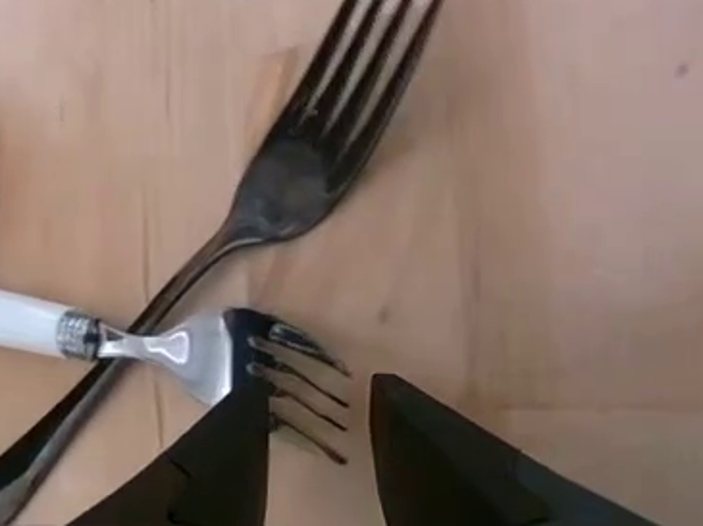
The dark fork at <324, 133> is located 5 centimetres from the end effector's fingertips.
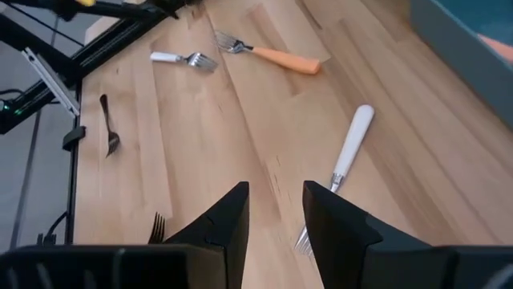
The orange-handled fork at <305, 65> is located 26 centimetres from the end effector's fingertips.
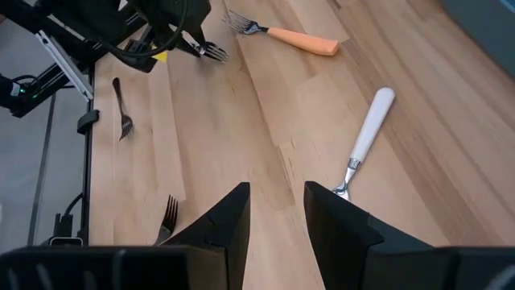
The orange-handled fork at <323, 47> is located 26 centimetres from the end effector's fingertips.
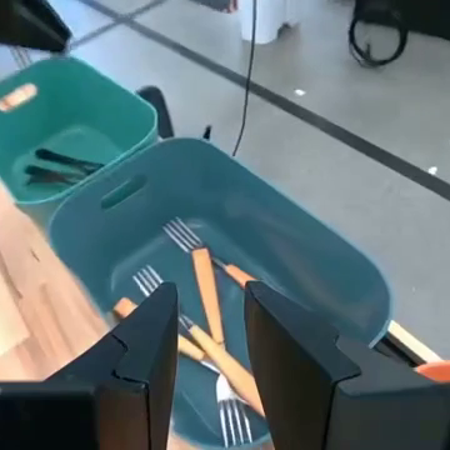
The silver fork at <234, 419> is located 29 centimetres from the end effector's fingertips.
